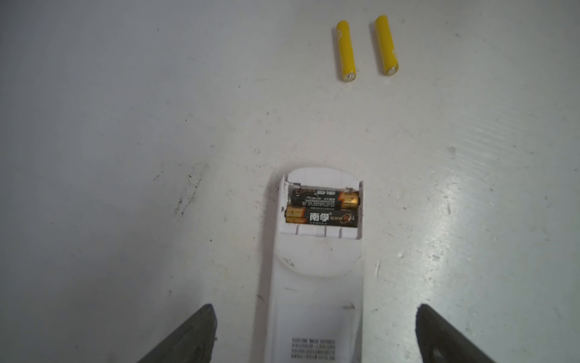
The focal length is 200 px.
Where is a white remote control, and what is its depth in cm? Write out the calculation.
Location: (316, 276)
Edges: (271, 263), (363, 269)
Size in pixels = √((363 − 271)² + (269 − 263)²) = 92 px
Real size ≈ 5.4 cm
Distance from the camera = focal length × real size ÷ size in pixels = 200 × 5.4 ÷ 92 = 11.7 cm
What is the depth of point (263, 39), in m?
0.168
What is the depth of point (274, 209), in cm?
14.2
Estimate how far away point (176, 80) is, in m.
0.161
